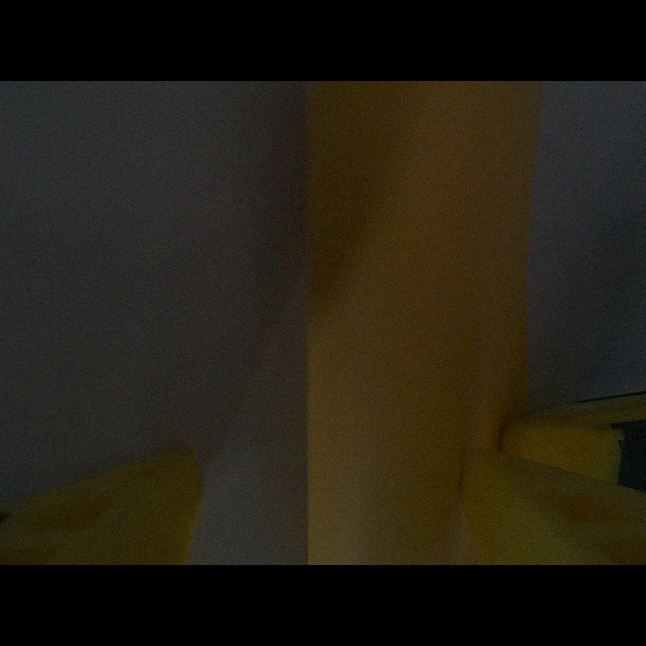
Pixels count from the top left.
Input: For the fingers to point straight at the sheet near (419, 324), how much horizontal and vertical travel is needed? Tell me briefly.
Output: Roughly 1.0 inches right and 0.9 inches up.
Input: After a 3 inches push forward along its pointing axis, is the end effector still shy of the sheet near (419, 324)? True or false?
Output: false
